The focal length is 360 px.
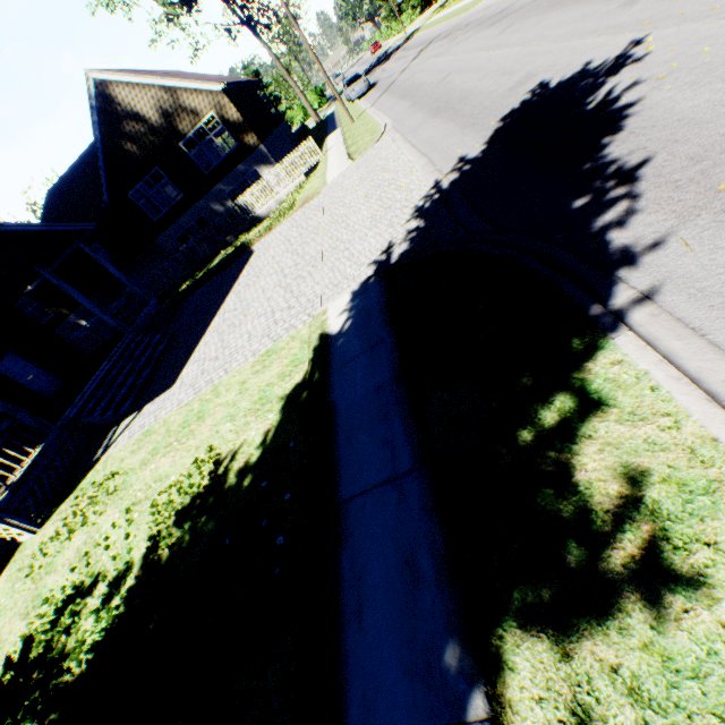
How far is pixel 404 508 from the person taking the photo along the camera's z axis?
333 centimetres

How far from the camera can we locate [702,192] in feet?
12.4

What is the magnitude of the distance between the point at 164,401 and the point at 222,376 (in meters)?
2.50

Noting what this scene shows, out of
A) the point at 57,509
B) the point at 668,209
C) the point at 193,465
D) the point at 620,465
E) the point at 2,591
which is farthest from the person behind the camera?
the point at 57,509

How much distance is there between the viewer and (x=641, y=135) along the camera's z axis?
16.3ft

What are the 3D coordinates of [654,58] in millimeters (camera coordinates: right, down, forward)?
(4926, -5136, 6121)

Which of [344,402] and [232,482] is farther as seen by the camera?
[232,482]

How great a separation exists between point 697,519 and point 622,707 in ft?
3.61

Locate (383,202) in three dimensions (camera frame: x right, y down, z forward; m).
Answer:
(0.54, -4.17, 9.42)

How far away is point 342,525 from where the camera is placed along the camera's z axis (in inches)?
142

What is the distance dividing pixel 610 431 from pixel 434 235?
16.0ft

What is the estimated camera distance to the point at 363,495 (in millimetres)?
3703

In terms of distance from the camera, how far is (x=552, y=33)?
34.6 feet

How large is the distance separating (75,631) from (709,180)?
9797mm

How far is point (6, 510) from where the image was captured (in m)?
8.62

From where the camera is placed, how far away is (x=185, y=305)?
55.4 ft

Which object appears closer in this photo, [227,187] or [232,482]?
[232,482]

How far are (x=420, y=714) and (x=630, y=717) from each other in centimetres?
119

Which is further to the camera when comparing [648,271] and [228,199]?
[228,199]

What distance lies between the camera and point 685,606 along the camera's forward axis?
1.96 m

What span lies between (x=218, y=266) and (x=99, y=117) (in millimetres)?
12434

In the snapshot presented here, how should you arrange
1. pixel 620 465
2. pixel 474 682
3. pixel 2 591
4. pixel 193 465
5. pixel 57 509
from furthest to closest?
pixel 57 509
pixel 2 591
pixel 193 465
pixel 620 465
pixel 474 682

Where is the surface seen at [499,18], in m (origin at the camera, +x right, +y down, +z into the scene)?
(6.41, -16.14, 17.02)
